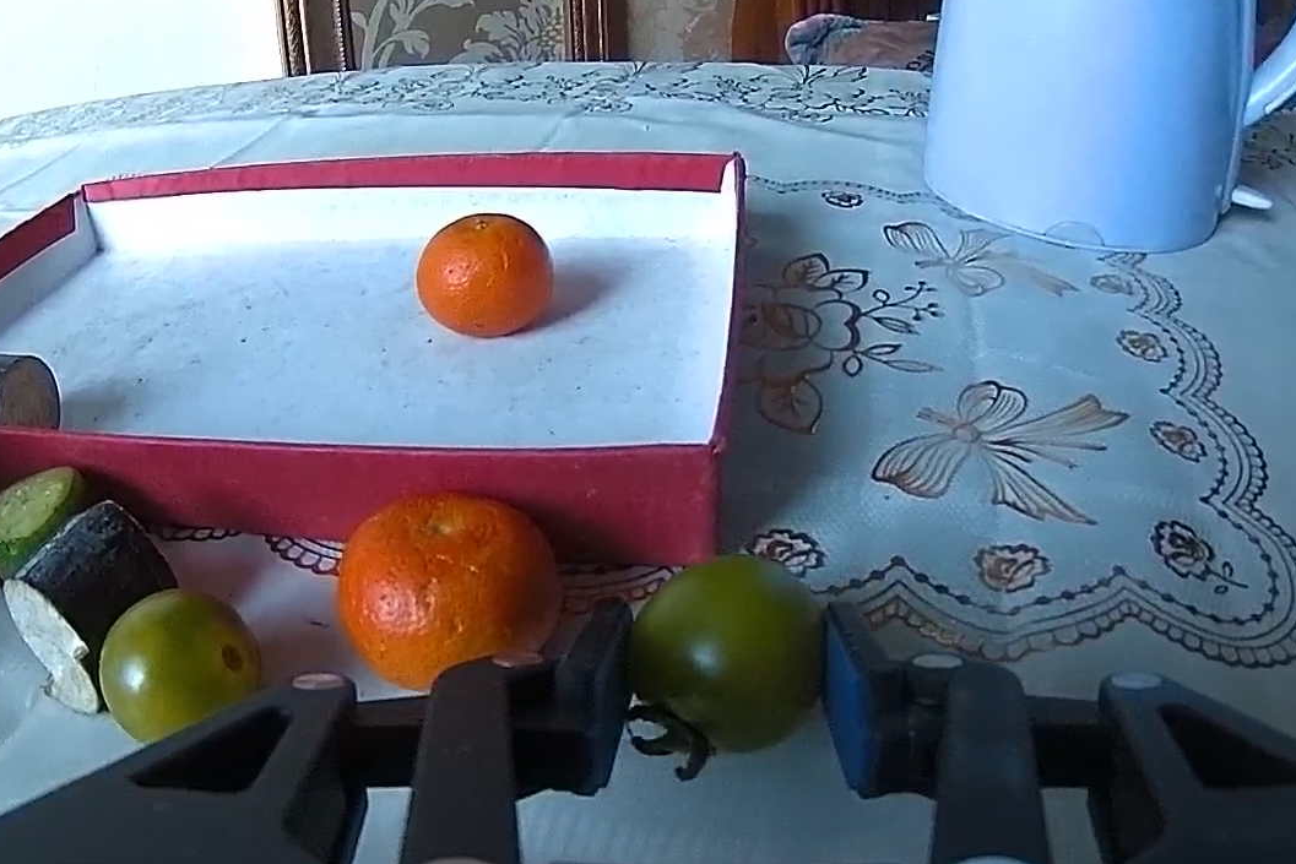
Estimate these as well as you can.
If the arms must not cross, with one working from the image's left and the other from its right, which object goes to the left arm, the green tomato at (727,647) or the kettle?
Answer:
the green tomato
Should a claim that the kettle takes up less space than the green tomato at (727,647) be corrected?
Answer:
yes
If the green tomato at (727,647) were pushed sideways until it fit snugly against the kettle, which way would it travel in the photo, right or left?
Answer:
right
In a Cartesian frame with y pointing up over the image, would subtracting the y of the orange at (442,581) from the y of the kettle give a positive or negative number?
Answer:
positive
